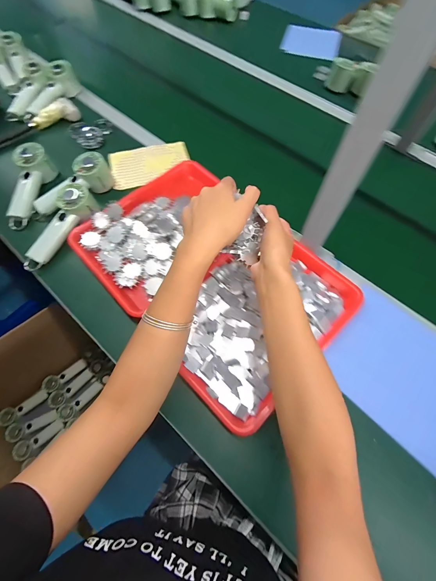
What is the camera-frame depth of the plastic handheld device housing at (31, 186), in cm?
62.0
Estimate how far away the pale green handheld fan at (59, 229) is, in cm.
57.0
